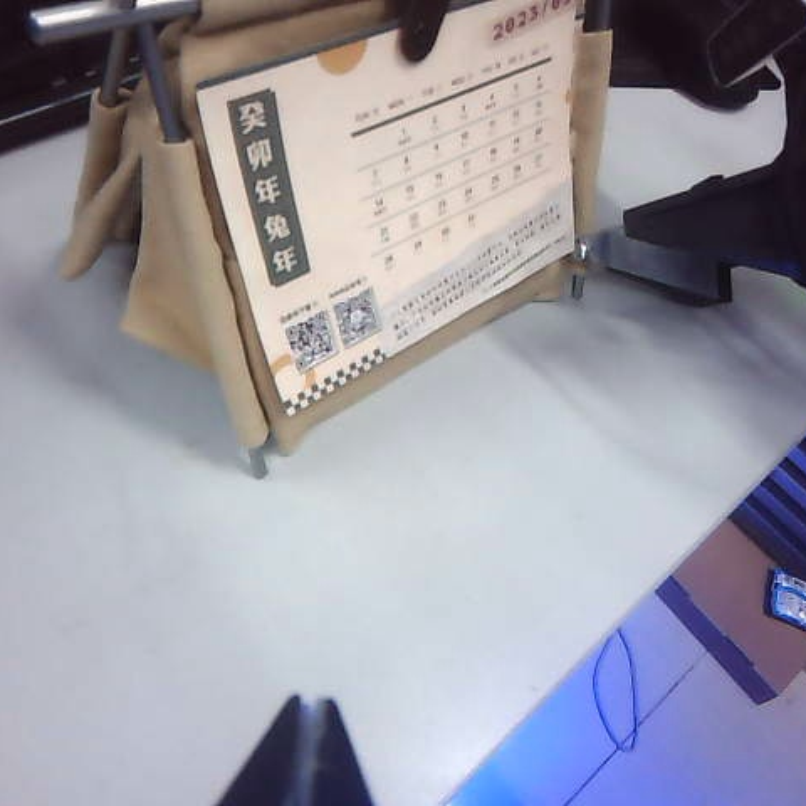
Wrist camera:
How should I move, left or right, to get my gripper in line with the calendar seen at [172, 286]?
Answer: left
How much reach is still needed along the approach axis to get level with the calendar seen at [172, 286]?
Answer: about 0.172 m
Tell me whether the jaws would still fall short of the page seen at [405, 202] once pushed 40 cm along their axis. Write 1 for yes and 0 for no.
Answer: 0
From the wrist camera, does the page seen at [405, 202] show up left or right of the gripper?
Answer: right
